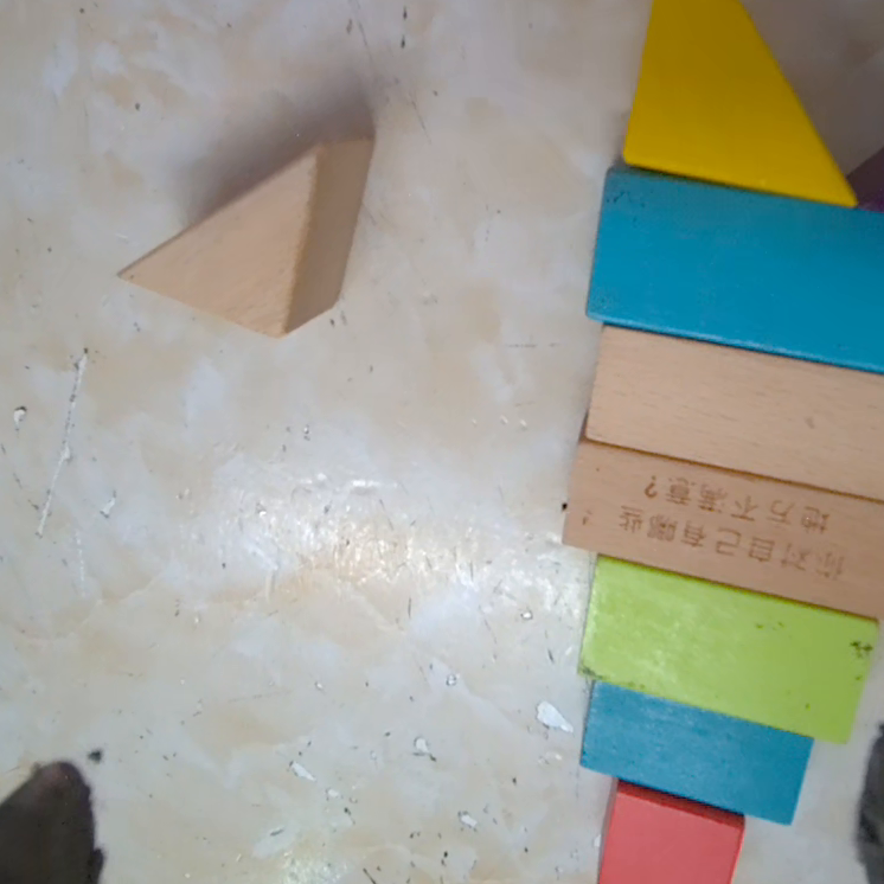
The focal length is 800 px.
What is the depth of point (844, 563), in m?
0.17
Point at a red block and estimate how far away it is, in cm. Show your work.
Pixel: (668, 838)
Edges: (605, 835), (734, 871)
Span in the image = √((734 − 605)² + (871 − 835)²) = 134 px
Real span ≈ 3.1 cm
Distance from the camera = focal length × real span ÷ span in the image = 800 × 3.1 ÷ 134 = 18.5 cm
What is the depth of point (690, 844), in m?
0.19
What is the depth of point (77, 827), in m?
0.09
